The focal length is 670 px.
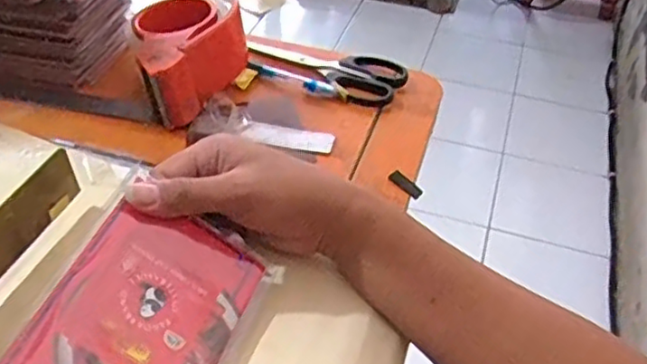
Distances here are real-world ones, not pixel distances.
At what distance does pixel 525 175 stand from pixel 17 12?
1456mm

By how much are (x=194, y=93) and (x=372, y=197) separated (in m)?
0.215

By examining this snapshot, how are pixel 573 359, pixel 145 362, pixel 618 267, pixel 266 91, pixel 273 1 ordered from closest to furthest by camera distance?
pixel 145 362 < pixel 573 359 < pixel 266 91 < pixel 618 267 < pixel 273 1

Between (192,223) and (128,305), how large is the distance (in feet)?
0.228

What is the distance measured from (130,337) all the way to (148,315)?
0.017 metres

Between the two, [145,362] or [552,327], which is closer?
[145,362]

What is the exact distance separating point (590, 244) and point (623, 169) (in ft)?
0.817

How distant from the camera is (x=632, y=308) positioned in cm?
136.8

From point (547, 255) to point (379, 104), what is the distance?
1159 millimetres

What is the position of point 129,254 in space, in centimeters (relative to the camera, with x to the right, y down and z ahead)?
(-11.8, 4.4, 40.5)

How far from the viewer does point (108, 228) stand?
0.410 meters

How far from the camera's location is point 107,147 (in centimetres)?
57.7

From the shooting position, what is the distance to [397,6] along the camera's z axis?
97.00 inches

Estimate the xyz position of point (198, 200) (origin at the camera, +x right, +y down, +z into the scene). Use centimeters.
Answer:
(-7.9, 1.2, 41.9)

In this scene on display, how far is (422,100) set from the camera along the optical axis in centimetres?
64.1

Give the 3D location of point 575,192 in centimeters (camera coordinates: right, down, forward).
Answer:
(65.2, 2.7, 172.3)

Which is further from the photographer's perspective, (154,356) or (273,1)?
(273,1)

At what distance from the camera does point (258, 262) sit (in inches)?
18.00

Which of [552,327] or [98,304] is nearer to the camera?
[98,304]

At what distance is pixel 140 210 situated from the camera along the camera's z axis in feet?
1.354

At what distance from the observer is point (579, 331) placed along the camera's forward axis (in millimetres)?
430

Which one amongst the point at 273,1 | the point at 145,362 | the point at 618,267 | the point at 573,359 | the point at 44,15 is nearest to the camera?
the point at 145,362

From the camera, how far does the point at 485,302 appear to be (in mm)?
434
